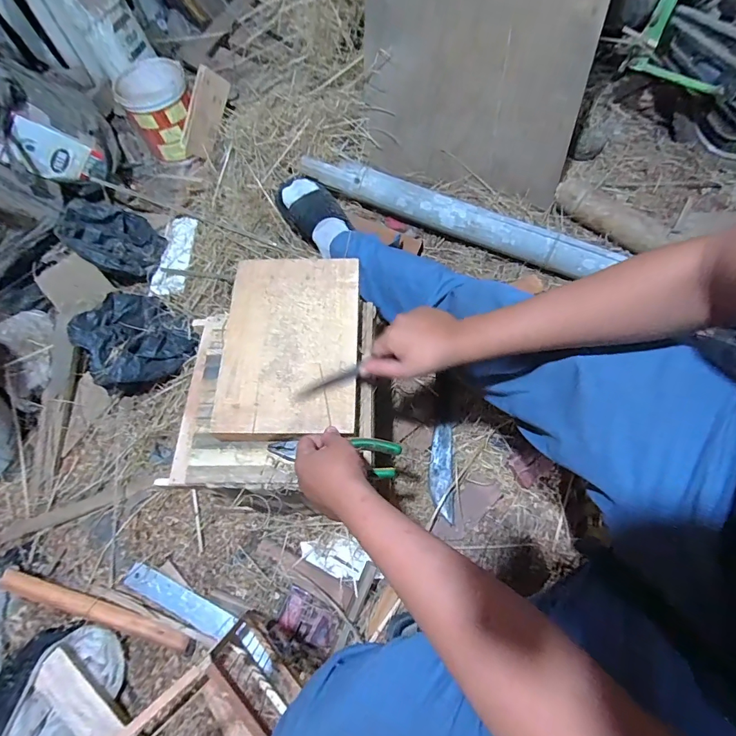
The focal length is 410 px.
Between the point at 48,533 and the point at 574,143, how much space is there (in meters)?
1.535

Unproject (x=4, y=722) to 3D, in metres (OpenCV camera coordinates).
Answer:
(-0.521, 0.509, 0.594)

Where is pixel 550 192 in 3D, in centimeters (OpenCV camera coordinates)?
(44.7, -43.1, 101.6)

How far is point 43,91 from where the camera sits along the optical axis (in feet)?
3.323

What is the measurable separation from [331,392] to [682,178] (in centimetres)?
117.8

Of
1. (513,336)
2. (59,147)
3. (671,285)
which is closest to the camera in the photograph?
(671,285)

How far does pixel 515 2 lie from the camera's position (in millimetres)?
868

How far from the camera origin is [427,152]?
1.008 m

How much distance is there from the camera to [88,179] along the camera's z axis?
1066 millimetres

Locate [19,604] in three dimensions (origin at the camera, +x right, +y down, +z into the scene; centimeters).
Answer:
(-57.0, 38.6, 67.6)

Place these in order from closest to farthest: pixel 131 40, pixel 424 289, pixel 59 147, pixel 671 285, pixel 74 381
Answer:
pixel 671 285 < pixel 424 289 < pixel 74 381 < pixel 59 147 < pixel 131 40

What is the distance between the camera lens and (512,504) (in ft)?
2.386

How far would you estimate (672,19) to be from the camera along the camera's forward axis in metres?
1.018

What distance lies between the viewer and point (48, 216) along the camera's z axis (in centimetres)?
100.7

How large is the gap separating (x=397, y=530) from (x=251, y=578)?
0.501m

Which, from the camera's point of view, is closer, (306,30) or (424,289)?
(424,289)

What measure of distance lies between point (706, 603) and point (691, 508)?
0.238 ft

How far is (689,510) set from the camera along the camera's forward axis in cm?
35.5

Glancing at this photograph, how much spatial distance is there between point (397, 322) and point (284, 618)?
1.748 feet

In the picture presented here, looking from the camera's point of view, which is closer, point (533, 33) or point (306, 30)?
point (533, 33)

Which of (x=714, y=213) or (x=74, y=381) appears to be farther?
(x=714, y=213)

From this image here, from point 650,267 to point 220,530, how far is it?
2.491ft

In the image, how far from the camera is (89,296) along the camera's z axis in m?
0.916
